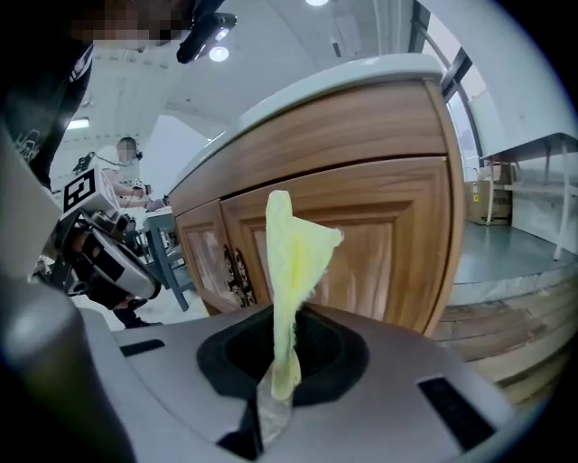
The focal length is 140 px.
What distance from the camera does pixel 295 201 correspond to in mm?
140

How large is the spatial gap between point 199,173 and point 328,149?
0.772 ft

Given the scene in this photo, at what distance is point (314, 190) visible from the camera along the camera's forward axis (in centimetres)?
12.7

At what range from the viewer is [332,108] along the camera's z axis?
0.096 m

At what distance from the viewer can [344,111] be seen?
0.092 meters

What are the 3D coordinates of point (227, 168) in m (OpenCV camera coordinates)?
(-0.090, -0.094, 0.178)

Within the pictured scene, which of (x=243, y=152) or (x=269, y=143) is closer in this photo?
(x=269, y=143)

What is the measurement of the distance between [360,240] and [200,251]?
0.356m

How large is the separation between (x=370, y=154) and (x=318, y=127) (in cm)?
5.4

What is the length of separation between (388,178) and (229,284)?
267 mm

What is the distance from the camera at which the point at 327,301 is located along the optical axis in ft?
0.527

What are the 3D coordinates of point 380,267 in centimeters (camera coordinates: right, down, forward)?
(9.1, 3.4, 11.8)

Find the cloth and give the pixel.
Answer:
(289,263)

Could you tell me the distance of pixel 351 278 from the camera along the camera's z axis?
137 millimetres

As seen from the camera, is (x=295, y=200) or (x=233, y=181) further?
(x=233, y=181)

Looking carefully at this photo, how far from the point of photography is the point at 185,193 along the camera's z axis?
0.880 feet

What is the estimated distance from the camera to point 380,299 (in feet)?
0.408

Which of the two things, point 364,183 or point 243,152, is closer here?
point 364,183
